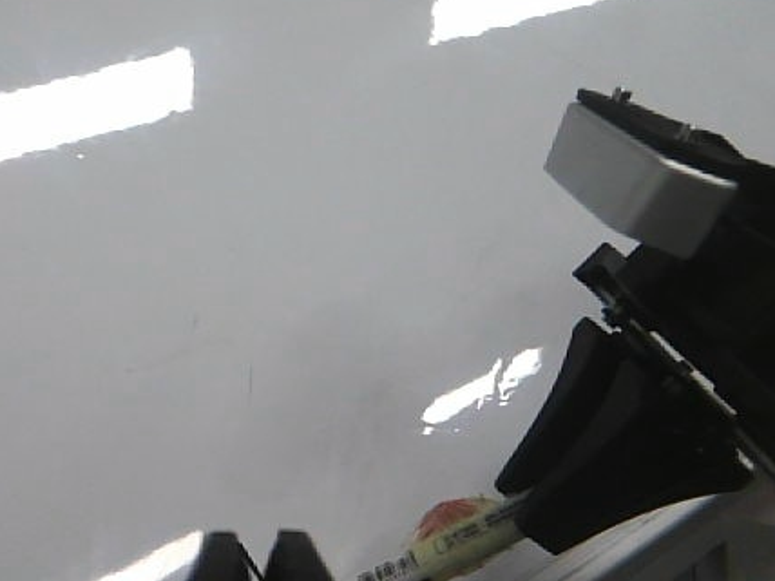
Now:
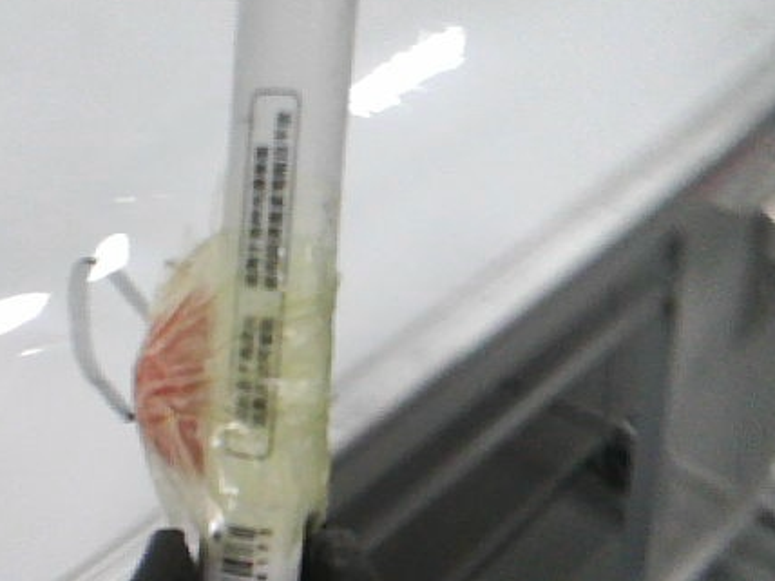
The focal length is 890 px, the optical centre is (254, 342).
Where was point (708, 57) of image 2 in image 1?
hidden
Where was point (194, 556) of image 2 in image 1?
on the gripper
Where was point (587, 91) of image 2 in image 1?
hidden
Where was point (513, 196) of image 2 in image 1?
hidden
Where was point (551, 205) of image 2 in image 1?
hidden
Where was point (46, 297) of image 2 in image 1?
hidden
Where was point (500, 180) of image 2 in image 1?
hidden
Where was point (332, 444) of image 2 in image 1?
out of view
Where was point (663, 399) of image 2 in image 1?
out of view
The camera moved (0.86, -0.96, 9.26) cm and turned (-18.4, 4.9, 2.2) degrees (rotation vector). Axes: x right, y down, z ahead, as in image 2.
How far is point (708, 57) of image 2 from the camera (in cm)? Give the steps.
Same point in image 1: hidden, so can't triangulate
Estimated depth ≈ 38.3 cm
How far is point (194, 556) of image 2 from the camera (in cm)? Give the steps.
Same point in image 1: it moves with the camera, so can't triangulate
Estimated depth ≈ 10.2 cm
